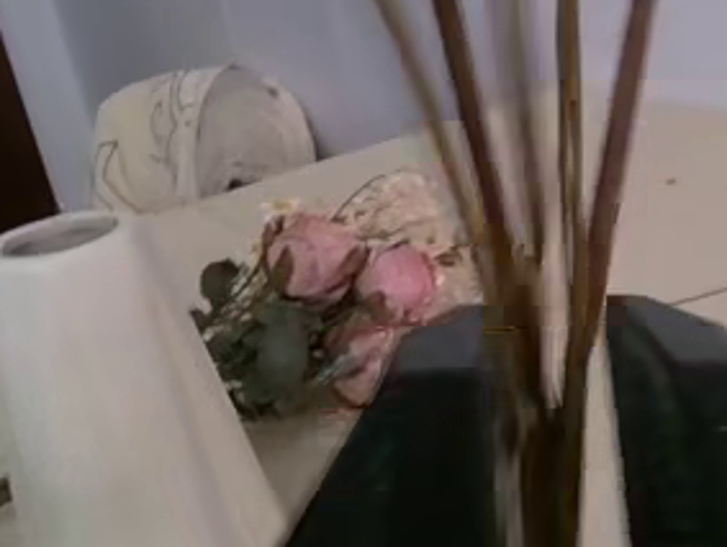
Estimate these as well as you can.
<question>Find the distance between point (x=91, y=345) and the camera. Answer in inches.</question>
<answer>Around 10.2 in.</answer>
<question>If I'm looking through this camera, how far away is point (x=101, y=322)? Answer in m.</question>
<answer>That's 0.259 m.</answer>
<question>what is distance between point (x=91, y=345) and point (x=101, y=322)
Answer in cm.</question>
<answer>Close to 0.6 cm.</answer>
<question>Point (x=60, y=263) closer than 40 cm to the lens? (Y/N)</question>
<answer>Y</answer>
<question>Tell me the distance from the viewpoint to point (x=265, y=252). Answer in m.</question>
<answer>That's 0.415 m.</answer>
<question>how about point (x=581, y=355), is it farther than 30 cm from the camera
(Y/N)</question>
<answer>N</answer>
